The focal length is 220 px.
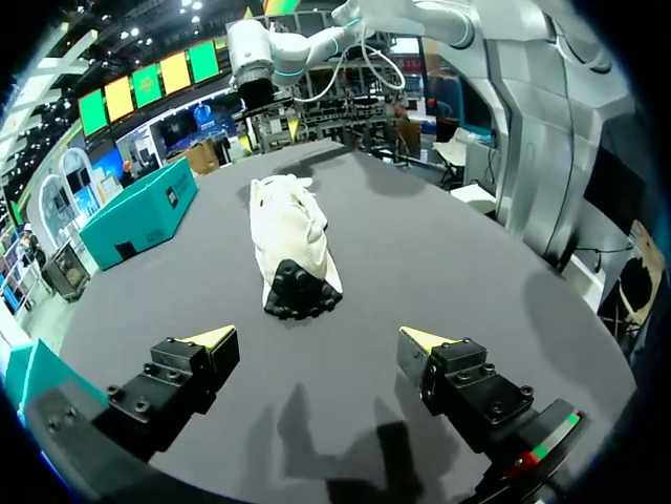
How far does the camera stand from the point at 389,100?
7.646ft

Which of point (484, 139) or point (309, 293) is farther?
point (484, 139)

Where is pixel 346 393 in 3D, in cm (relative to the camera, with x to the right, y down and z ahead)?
(1.6, 12.0, 16.0)

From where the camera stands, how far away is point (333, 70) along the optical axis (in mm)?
1887

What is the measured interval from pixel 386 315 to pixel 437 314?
56 millimetres

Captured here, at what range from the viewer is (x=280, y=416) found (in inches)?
5.81

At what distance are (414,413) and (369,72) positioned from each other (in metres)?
3.054

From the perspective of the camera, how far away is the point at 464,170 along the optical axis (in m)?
1.050

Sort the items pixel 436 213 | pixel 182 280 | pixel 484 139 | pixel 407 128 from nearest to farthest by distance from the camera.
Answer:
pixel 182 280
pixel 436 213
pixel 484 139
pixel 407 128

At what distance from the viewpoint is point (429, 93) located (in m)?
3.365

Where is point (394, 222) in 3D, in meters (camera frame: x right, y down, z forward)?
(0.109, -0.048, 0.351)

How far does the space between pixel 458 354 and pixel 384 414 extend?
4.76 inches

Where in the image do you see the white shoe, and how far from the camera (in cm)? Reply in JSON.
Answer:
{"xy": [294, 237], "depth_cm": 18.7}

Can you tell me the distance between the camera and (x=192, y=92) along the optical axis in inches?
143.64

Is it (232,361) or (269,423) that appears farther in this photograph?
(269,423)

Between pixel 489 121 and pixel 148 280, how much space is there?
1.557m

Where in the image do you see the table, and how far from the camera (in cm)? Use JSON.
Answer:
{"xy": [440, 264], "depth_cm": 26.2}

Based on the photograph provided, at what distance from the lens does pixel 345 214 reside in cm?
39.0

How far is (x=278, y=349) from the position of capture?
20.4 centimetres
